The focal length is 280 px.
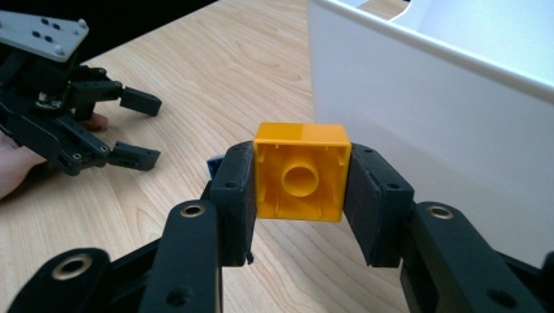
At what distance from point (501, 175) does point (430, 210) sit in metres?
0.055

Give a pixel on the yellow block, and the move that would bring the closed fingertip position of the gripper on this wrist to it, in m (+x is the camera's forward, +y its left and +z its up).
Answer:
(301, 174), offset (-0.007, 0.000, 0.002)

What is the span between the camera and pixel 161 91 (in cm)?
35.9

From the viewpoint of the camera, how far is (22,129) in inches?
8.49

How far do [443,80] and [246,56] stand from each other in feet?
1.051

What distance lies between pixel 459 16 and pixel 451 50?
197 millimetres

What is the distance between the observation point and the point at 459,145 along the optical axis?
11.2cm

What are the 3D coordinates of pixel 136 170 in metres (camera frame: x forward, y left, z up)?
(0.280, 0.138, -0.013)

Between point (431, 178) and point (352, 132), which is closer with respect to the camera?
point (431, 178)

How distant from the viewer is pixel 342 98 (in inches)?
6.42

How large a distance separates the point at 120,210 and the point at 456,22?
0.338m

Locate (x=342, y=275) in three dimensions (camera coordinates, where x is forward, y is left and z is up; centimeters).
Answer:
(19.3, -4.6, -8.1)

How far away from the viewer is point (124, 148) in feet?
0.814

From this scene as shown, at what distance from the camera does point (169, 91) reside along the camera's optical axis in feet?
1.170

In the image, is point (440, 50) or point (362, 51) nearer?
point (440, 50)

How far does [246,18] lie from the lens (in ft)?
1.497

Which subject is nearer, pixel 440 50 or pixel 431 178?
pixel 440 50

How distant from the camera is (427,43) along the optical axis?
0.321ft
